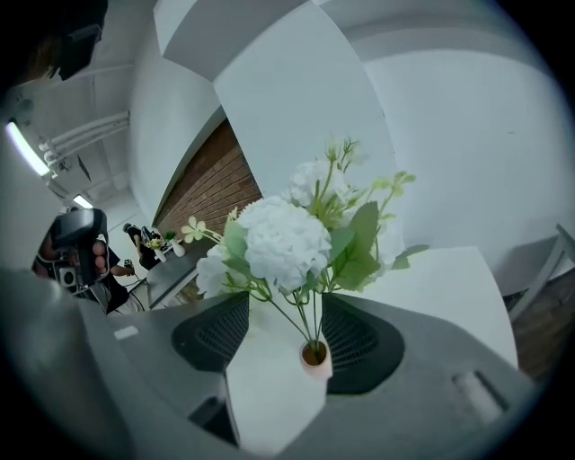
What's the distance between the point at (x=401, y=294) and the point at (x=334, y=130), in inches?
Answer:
16 inches.
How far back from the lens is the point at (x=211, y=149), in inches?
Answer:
27 inches.
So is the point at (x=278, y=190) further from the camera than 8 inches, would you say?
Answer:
Yes.
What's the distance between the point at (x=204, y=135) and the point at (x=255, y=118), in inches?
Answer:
17 inches.
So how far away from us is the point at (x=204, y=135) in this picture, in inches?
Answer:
22 inches.
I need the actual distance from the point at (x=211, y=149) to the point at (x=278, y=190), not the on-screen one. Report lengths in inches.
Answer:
24 inches.
